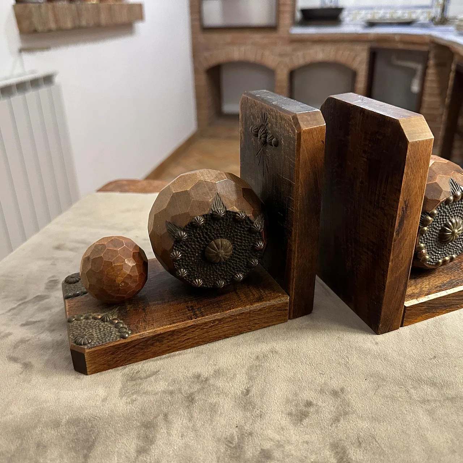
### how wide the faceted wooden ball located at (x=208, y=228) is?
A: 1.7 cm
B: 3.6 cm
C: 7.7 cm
C

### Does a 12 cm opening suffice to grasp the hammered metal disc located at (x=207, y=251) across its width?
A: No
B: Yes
B

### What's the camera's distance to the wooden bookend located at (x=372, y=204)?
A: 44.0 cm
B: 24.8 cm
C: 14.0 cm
A

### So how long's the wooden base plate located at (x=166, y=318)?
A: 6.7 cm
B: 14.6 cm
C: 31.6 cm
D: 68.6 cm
B

